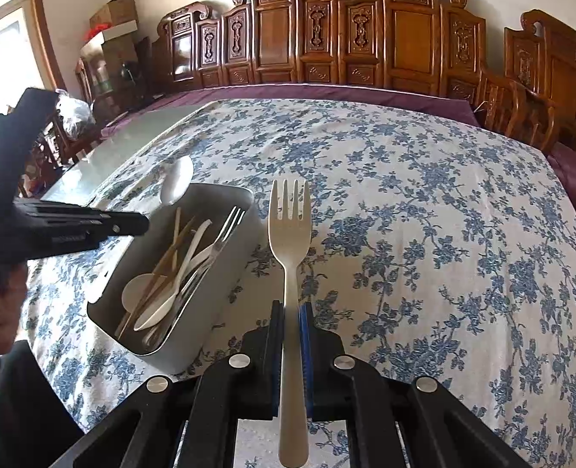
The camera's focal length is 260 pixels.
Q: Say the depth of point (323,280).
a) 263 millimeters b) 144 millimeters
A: a) 263 millimeters
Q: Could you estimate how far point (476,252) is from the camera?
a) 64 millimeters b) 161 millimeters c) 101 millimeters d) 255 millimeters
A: d) 255 millimeters
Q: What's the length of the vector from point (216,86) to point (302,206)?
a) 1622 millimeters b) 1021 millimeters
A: a) 1622 millimeters
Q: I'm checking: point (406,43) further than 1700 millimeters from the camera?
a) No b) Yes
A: a) No
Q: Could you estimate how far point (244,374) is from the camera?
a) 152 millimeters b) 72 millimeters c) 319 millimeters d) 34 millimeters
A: b) 72 millimeters
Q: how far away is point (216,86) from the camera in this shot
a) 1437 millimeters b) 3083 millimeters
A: a) 1437 millimeters
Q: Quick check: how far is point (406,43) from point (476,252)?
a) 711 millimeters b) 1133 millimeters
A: b) 1133 millimeters
